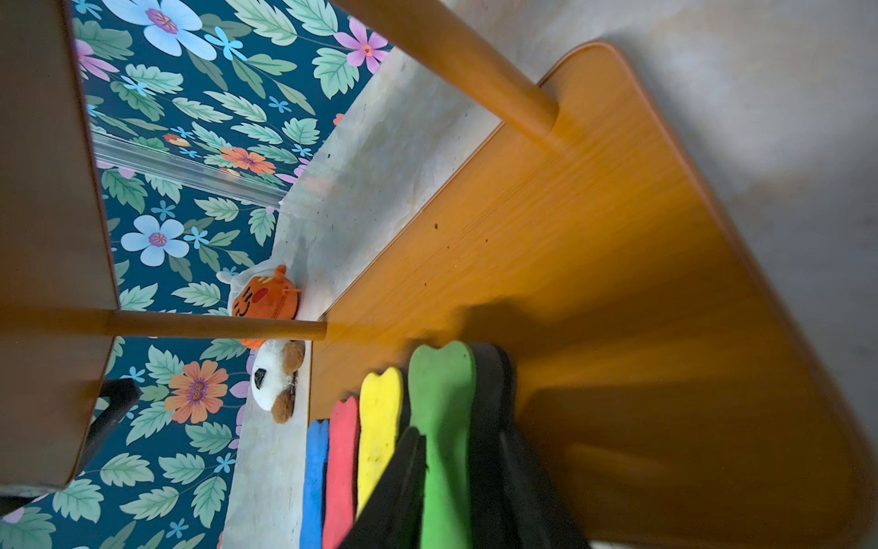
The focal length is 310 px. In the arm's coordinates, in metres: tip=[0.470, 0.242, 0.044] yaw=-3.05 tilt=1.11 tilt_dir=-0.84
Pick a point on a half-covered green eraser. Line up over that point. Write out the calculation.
Half-covered green eraser: at (441, 379)
Spot straight below the gripper: (454, 442)
Error right in the picture ≈ -0.002 m
Error up in the picture ≈ 0.017 m
Picture right, in the arm's axes = (cos(yaw), sin(yaw)) = (cos(-3.05), sin(-3.05)) = (-0.996, -0.091)
Picture up, in the arm's axes = (-sin(yaw), cos(yaw)) = (0.091, -0.996)
Move = error right · picture right + error up · picture up = -0.002 · (-0.996, -0.091) + 0.017 · (0.091, -0.996) = (0.004, -0.017) m
Goal = tip + move = (0.470, 0.242) + (0.004, -0.017) = (0.474, 0.225) m
Distance to move = √(0.004² + (-0.017)²) = 0.017 m
Already lined up (within 0.02 m)? 0.017 < 0.02, so yes
